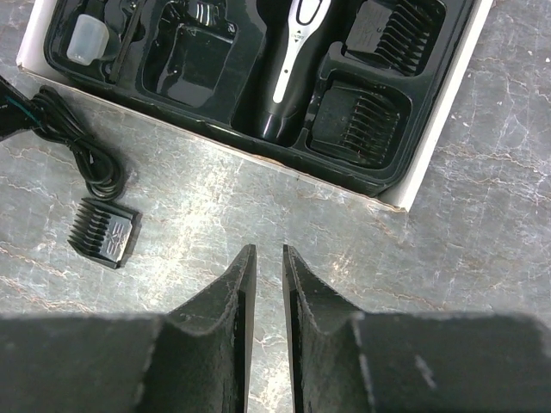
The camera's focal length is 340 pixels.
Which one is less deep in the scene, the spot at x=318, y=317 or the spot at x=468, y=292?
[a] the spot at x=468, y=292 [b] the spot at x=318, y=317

[b]

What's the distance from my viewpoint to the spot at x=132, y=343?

3.3 cm

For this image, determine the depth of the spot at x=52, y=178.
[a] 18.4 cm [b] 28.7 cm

[b]

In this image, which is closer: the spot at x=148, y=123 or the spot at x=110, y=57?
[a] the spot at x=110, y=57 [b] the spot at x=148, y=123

[a]

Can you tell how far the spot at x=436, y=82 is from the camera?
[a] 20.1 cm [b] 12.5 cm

[a]

